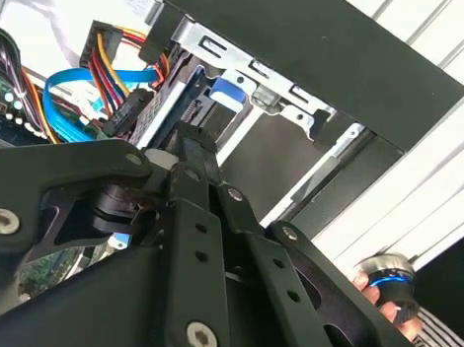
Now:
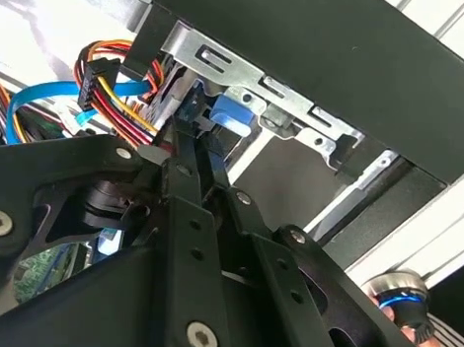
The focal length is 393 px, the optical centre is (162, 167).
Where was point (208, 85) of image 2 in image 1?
[209, 69]
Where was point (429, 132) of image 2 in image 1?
[387, 107]
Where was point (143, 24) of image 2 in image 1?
[157, 18]
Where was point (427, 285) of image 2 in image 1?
[414, 267]
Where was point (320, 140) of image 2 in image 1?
[301, 116]
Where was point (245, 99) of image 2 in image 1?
[238, 80]
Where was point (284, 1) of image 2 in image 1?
[267, 1]
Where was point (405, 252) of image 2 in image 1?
[391, 237]
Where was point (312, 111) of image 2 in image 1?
[292, 90]
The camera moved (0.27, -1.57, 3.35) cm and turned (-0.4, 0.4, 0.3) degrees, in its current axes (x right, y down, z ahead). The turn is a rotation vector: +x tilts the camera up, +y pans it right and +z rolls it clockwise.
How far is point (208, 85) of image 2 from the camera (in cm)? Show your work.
In image 1: (209, 69)
Lens distortion: small
Corrected for the turn = (209, 69) rotated by (0.4, -0.4, -0.3) degrees = (206, 66)
Disparity in y = 66 - 85 = -19 px
Pixels from centre = 66 - 167 = -101 px
Depth = (focal length · move down - pixels from centre · move ahead) / disparity = (393 · (-1.57) - (-101) · 3.35) / (-19) = (-617.01 - (-338.35)) / (-19) = -278.66 / (-19) = 14.7 cm
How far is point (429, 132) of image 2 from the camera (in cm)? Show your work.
In image 1: (387, 107)
Lens distortion: small
Corrected for the turn = (387, 107) rotated by (0.4, -0.4, -0.3) degrees = (383, 103)
Disparity in x = 383 - 429 = -46 px
Pixels from centre = 383 - 162 = 221 px
Depth = (focal length · move right - pixels from centre · move ahead) / disparity = (393 · 0.27 - 221 · 3.35) / (-46) = (106.11 - 740.35) / (-46) = -634.24 / (-46) = 13.8 cm
